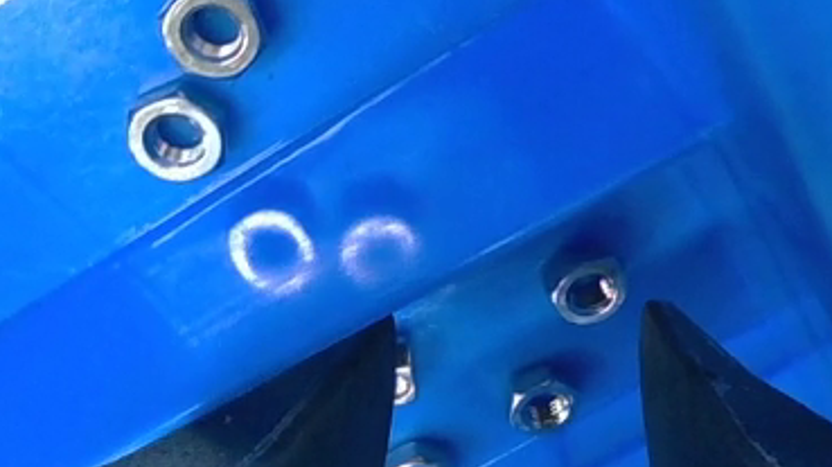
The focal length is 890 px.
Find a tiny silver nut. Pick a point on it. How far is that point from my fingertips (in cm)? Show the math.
Where the fingertips would meet: at (514, 321), depth ≈ 14.9 cm
Tiny silver nut: at (204, 57), depth ≈ 13.8 cm
Forward = object depth − fingertip depth = 13.8 − 14.9 = -1.1 cm
Right of the fingertips ≈ -4.8 cm
Down from the fingertips ≈ -4.3 cm
Total distance = √(forward² + right² + down²) = √((-1.1)² + (-4.8)² + (-4.3)²) = 6.5 cm
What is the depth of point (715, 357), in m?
0.115
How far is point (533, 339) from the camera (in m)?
0.178
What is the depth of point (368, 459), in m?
0.122
